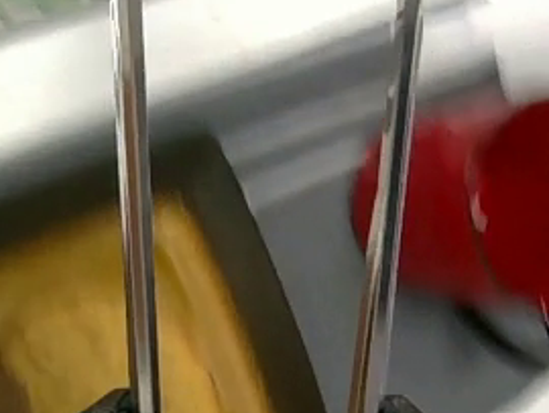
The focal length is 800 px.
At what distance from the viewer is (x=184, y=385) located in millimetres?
301

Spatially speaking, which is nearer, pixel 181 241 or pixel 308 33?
pixel 181 241

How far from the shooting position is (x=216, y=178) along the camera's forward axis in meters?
0.32

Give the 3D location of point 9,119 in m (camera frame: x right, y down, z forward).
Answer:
(-0.097, -0.031, 0.300)

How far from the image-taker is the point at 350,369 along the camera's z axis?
1.204 feet

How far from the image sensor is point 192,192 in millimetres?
314

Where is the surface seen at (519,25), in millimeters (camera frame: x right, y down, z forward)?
(128, -94, 432)

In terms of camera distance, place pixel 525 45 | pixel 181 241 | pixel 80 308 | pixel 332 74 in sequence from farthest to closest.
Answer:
pixel 525 45 > pixel 332 74 > pixel 181 241 > pixel 80 308

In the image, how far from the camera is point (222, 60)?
34.5cm

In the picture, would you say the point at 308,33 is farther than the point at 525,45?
No

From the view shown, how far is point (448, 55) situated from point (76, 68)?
0.18 meters

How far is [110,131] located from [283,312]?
10.0cm

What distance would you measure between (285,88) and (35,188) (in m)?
0.12

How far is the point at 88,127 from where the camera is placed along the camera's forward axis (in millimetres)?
315

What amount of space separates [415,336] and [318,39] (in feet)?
0.49

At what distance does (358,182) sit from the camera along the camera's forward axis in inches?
14.64

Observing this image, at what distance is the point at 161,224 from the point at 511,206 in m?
0.17

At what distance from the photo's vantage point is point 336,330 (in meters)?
0.37

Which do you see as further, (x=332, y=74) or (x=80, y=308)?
(x=332, y=74)

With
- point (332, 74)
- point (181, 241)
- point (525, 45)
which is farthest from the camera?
point (525, 45)

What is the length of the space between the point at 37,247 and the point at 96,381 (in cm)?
5.2

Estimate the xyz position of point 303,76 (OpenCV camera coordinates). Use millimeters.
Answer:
(13, -55, 356)

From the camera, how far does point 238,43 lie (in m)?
0.35
